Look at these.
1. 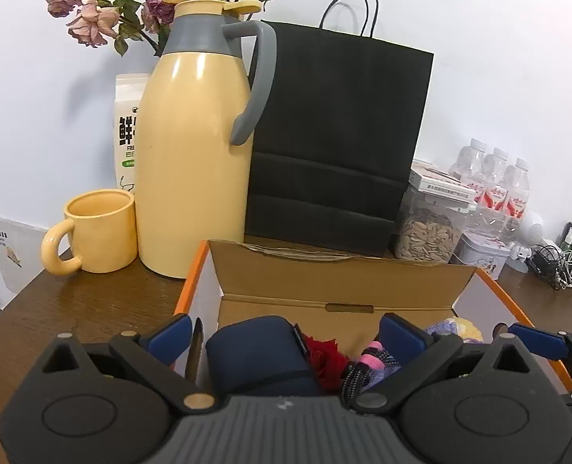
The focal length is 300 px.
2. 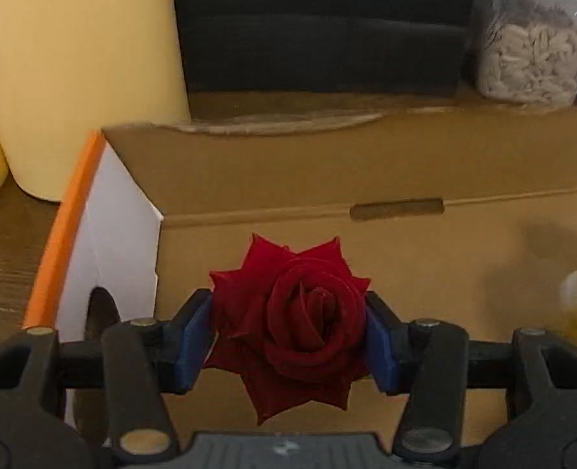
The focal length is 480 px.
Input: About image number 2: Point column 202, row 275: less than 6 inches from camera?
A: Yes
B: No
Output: B
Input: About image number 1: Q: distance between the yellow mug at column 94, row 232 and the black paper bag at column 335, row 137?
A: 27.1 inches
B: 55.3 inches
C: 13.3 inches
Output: C
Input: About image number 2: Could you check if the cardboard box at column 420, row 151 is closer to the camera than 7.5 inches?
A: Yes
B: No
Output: B
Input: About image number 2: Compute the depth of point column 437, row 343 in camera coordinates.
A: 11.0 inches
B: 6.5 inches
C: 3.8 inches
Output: C
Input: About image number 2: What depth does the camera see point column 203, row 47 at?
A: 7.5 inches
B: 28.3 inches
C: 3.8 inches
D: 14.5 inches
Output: D
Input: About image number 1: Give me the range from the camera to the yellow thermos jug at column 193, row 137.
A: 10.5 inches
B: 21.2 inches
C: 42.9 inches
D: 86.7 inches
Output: A
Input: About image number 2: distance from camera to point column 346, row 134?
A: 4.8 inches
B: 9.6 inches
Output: B
